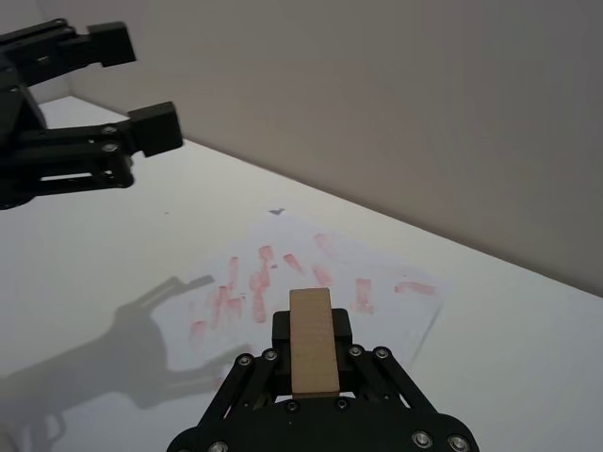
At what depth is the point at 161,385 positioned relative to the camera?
0.268 metres

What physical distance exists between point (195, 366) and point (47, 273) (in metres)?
0.185

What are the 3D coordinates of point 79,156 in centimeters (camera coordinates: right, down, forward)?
(-7.7, -2.5, 13.0)

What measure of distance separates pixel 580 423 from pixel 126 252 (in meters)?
0.401

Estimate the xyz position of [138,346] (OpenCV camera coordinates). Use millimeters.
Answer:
(-126, 95, 291)

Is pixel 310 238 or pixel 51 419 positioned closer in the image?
pixel 51 419

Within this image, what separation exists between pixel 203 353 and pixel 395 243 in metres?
0.217

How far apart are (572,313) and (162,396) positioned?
13.34 inches

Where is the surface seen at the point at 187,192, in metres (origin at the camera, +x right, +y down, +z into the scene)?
(-0.137, -0.041, 0.454)

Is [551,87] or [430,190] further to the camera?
[430,190]

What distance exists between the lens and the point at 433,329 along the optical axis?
310 millimetres

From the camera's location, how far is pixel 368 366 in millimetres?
135

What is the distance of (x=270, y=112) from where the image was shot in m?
0.445

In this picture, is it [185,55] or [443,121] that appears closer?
[443,121]

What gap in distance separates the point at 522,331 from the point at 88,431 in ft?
1.096

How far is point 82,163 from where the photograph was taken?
133 millimetres

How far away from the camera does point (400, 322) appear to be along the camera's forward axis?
31.5 cm

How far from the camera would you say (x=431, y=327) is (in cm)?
31.1

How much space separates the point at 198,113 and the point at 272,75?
0.159 meters

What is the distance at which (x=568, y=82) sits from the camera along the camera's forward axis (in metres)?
0.264

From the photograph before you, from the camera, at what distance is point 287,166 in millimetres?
477

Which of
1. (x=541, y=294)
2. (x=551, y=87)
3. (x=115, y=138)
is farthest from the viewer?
(x=541, y=294)

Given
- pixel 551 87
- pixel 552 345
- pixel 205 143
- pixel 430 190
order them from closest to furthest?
pixel 551 87 → pixel 552 345 → pixel 430 190 → pixel 205 143
